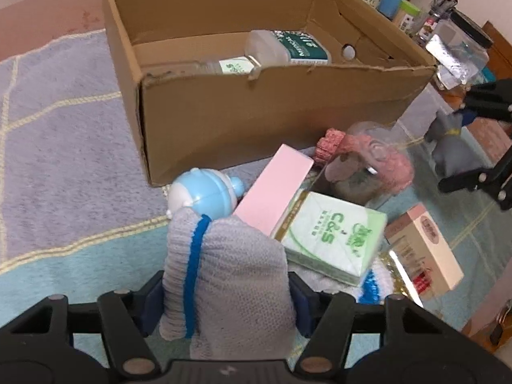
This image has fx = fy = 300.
**On the horizontal interval spanning the centers of the blue-and-white round toy and the green tissue pack, which end, left or right, is the green tissue pack at?**
right

**Trimming a strip off just one side edge, which side, left or right, would you crop to cut out the green tissue pack but keep the blue-and-white round toy?**
right

